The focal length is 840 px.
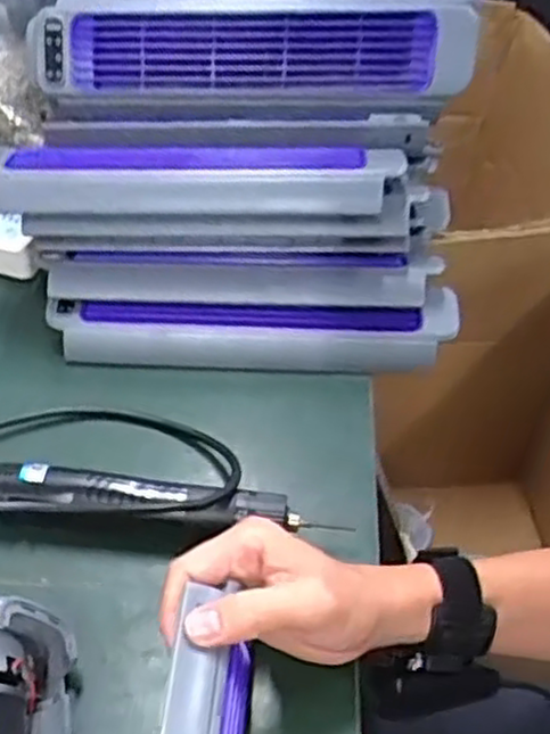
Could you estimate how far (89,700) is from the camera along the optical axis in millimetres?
454

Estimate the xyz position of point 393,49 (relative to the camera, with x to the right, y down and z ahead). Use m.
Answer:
(0.077, -0.211, 0.648)

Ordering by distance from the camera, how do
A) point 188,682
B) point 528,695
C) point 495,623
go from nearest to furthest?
point 188,682 → point 495,623 → point 528,695

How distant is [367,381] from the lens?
0.649 meters

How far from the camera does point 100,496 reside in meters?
0.519

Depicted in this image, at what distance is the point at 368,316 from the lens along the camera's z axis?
64.7 cm

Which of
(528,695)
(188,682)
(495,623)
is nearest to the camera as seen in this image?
(188,682)

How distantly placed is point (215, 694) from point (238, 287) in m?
0.335

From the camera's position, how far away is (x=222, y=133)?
646mm

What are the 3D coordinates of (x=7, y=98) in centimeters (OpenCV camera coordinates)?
(-24.8, -24.1, 81.2)

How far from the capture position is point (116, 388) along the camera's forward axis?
0.653 meters

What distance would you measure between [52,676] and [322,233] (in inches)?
14.02

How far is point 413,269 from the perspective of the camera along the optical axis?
650 mm

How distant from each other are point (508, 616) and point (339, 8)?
425mm

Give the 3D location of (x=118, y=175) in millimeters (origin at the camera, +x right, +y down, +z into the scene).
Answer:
(-111, -130, 618)

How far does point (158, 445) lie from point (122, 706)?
0.656 ft

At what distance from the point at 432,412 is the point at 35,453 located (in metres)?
0.929

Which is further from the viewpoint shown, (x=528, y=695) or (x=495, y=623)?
(x=528, y=695)

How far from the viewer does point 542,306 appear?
126.7 centimetres

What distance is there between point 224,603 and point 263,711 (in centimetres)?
10.2

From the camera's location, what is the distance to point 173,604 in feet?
1.359

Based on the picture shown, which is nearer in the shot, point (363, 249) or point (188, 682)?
point (188, 682)
